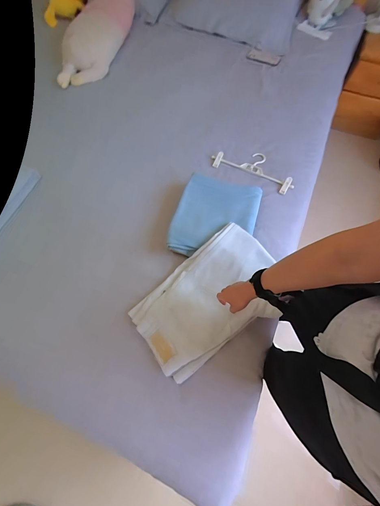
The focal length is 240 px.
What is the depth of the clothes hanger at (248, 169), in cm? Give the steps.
Endpoints: (211, 156), (293, 188)
Physical size ≈ 33.7 cm
Apparent size = √((293 − 211)² + (188 − 156)²) = 88 px
Distance from the camera = focal length × physical size / apparent size = 240 × 33.7 / 88 = 91.9 cm
